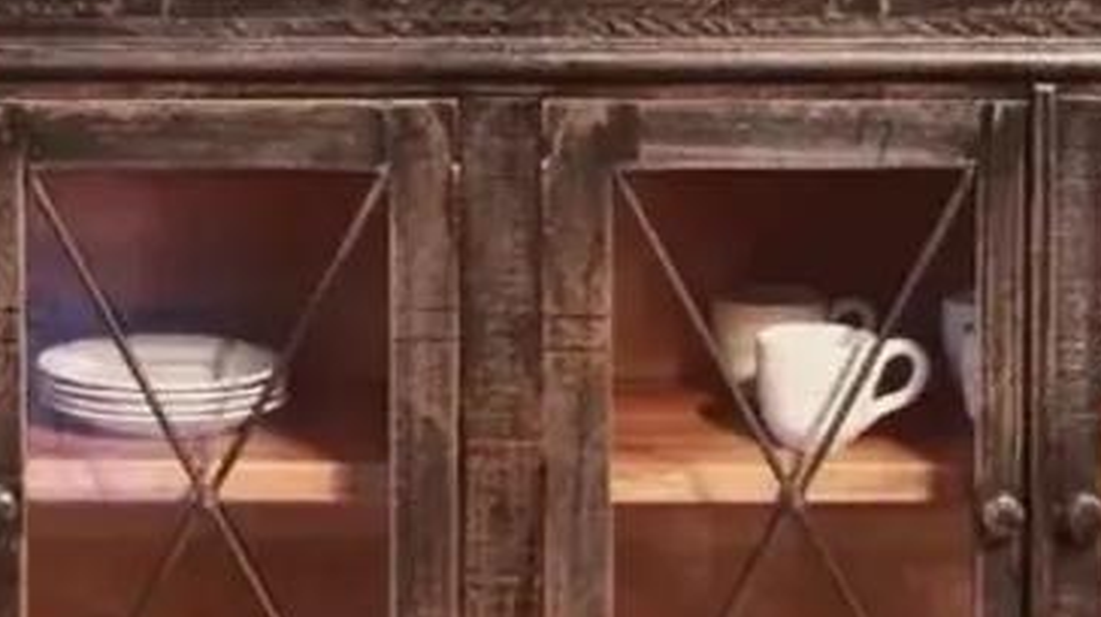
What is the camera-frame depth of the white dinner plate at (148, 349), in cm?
306.4
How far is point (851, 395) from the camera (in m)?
3.070
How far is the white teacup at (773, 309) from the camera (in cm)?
303.9
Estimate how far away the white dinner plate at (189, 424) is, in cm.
308.0
